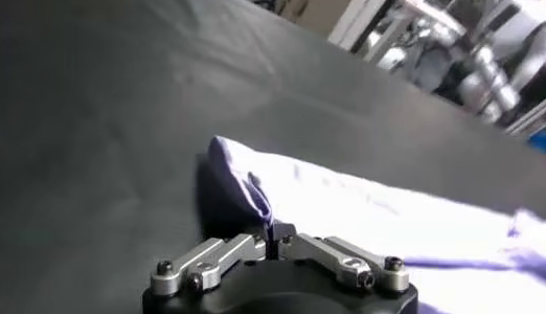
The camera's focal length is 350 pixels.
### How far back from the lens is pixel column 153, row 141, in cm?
25 cm.

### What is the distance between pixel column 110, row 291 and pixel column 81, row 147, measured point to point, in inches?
4 in.

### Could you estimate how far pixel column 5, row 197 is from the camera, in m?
0.17 m.

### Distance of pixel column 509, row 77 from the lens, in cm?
182 cm.

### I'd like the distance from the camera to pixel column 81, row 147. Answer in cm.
21 cm.

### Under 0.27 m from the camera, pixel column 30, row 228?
Yes.

